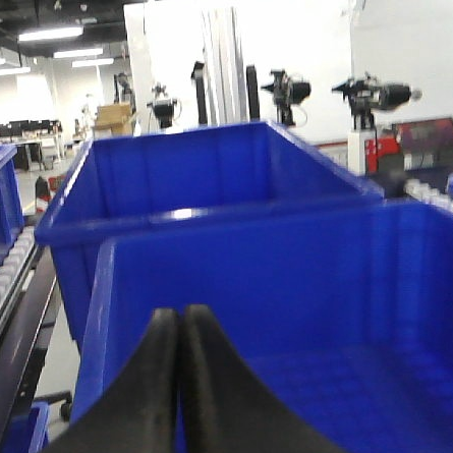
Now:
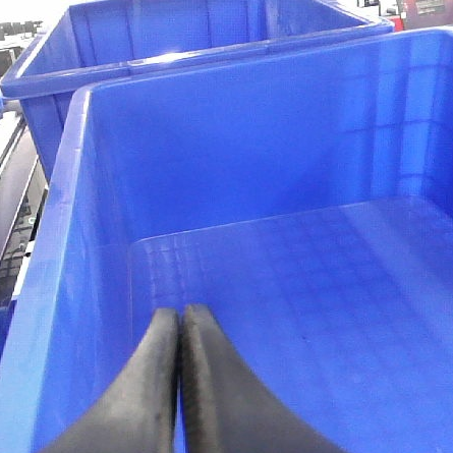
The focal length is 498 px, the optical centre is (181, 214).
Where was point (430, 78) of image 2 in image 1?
[418, 241]
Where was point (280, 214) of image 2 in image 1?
[285, 355]
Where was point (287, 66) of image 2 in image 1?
[291, 227]
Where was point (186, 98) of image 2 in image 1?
[201, 250]
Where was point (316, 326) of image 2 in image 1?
out of view
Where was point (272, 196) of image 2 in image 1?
[277, 338]
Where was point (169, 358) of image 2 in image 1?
on the gripper
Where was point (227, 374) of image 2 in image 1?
on the gripper
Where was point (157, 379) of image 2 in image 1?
on the gripper
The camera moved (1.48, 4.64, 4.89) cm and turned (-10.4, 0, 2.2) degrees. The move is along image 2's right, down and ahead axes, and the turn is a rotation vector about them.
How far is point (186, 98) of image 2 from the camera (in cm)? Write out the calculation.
Same point in image 1: (201, 250)
Lens distortion: small
Corrected for the turn = (201, 250) rotated by (10.4, 0, -2.2) degrees = (201, 159)
Shift in y = 159 - 98 = 61 px
Pixels from centre = 159 - 214 = -55 px
Depth = (focal length * move down - pixels from centre * move ahead) / shift = (498 * 4.64 - (-55) * 4.89) / 61 = (2310.72 - (-268.95)) / 61 = 2579.67 / 61 = 42.3 cm
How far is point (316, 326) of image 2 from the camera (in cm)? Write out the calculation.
Same point in image 1: out of view, so can't triangulate
Estimated depth: about 37.0 cm
